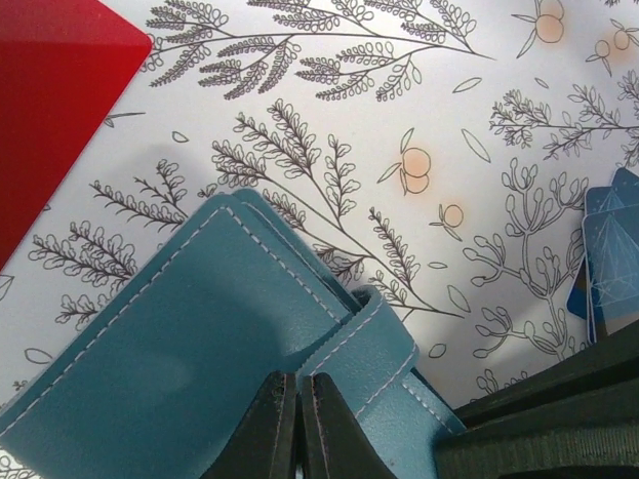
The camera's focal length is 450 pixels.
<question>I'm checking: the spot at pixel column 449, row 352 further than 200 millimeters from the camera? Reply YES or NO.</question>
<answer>NO.</answer>
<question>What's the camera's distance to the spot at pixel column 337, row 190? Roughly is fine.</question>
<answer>13 centimeters.</answer>
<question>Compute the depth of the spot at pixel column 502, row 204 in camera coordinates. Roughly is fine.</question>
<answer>About 14 centimeters.</answer>
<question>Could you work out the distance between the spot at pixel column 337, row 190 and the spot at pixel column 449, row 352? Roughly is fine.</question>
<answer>approx 6 centimeters</answer>
